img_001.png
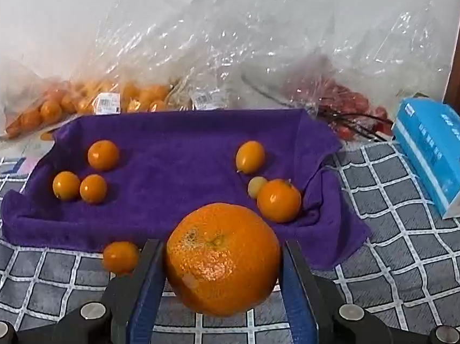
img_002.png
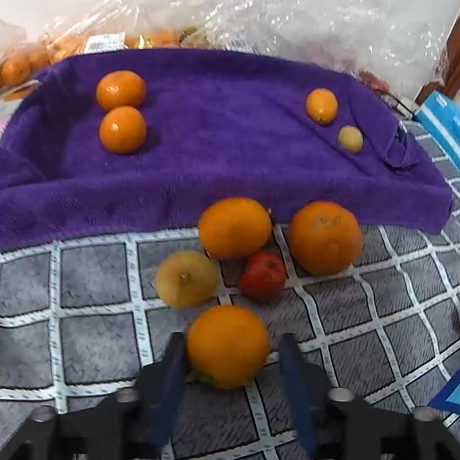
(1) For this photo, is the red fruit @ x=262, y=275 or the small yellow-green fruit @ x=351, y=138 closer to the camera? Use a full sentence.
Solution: Looking at the red fruit @ x=262, y=275 and the small yellow-green fruit @ x=351, y=138, the camera sits closer to the red fruit.
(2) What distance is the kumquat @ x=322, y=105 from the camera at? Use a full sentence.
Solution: In camera coordinates, the kumquat @ x=322, y=105 has a depth of 227 millimeters.
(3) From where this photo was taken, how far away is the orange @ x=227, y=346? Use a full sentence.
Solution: The orange @ x=227, y=346 has a depth from the camera of 104 millimeters.
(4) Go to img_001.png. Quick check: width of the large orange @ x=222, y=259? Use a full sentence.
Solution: The estimated width of the large orange @ x=222, y=259 is 39 millimeters.
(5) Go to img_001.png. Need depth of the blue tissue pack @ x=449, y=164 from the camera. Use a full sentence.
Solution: From the lens, the blue tissue pack @ x=449, y=164 is about 294 millimeters away.
